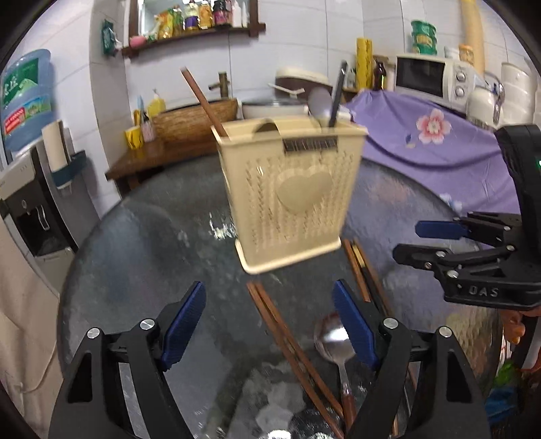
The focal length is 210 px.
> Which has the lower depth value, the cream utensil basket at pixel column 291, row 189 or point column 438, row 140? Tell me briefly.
That's the cream utensil basket at pixel column 291, row 189.
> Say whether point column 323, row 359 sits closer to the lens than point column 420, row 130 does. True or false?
True.
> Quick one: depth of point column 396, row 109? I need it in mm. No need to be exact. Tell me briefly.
718 mm.
